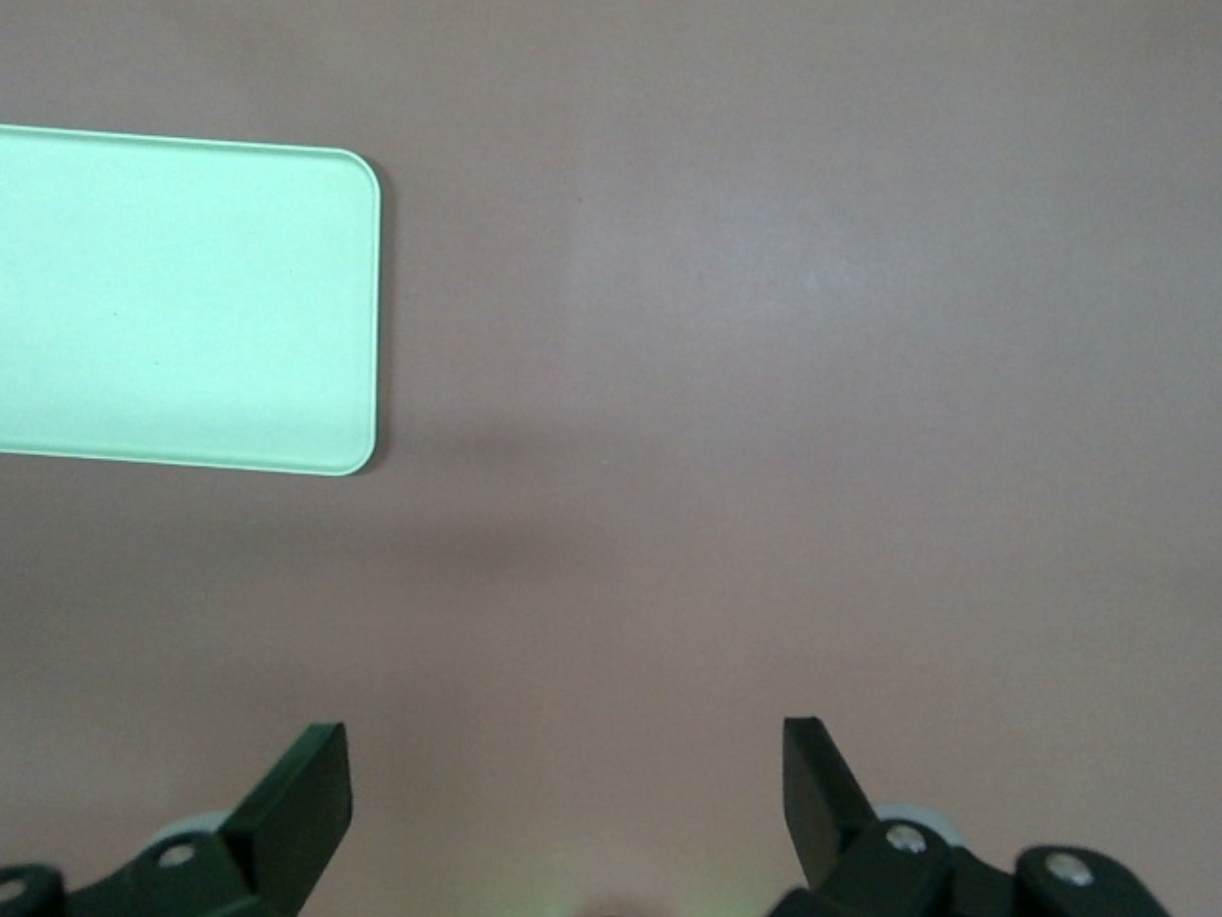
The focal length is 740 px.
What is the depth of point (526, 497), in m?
0.642
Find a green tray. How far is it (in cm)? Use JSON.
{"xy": [188, 281], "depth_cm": 61.1}
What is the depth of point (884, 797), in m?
0.685
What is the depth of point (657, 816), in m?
0.693
